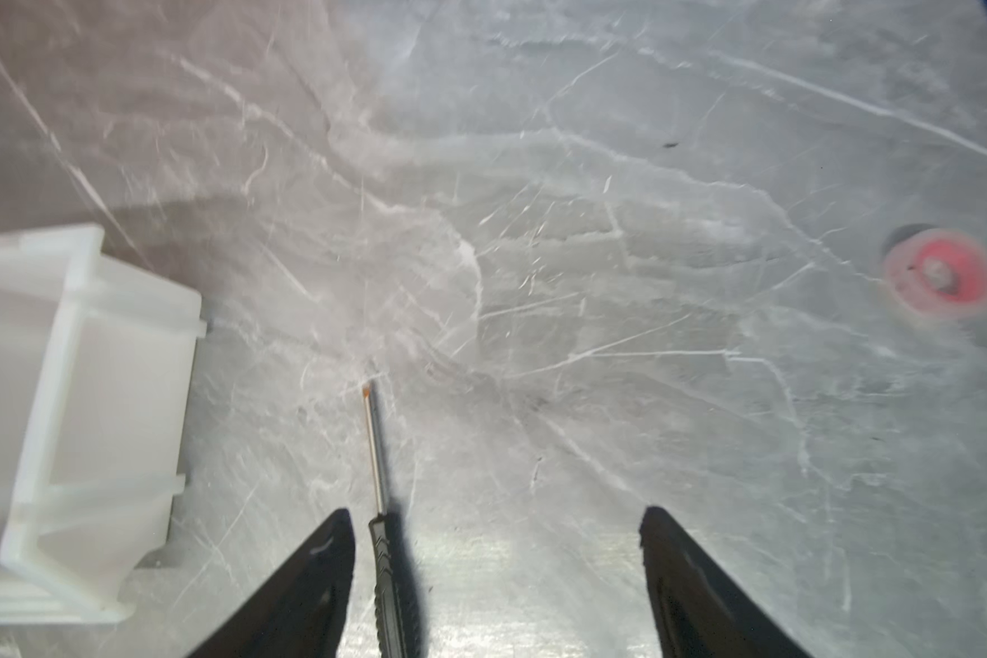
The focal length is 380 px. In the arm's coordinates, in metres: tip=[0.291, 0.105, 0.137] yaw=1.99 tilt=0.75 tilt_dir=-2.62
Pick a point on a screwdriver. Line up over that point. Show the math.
Screwdriver: at (396, 603)
Where the gripper would land: (525, 479)
Error right in the picture ~ -0.067 m
Error up in the picture ~ -0.058 m
Picture right, in the arm's axes = (cos(yaw), sin(yaw)) = (cos(1.99), sin(1.99)) = (-0.407, 0.913)
Picture up, in the arm's axes = (-sin(yaw), cos(yaw)) = (-0.913, -0.407)
Move = error right * picture right + error up * picture up = -0.067 * (-0.407, 0.913) + (-0.058) * (-0.913, -0.407) = (0.080, -0.038) m
Goal = tip + move = (0.291, 0.105) + (0.080, -0.038) = (0.371, 0.067) m
Length of the move = sqrt(0.080**2 + (-0.038)**2) = 0.089 m
Lined up to begin with (within 0.02 m)? 0.089 >= 0.02, so no
